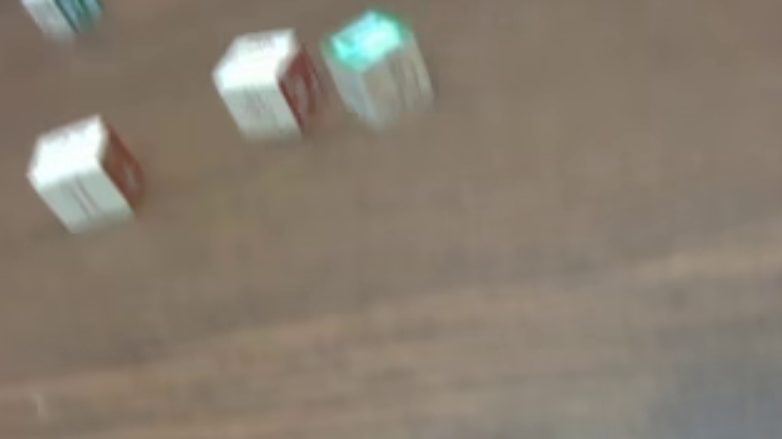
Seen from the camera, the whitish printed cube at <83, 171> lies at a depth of 33.0cm.
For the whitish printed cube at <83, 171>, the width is 4.8cm.
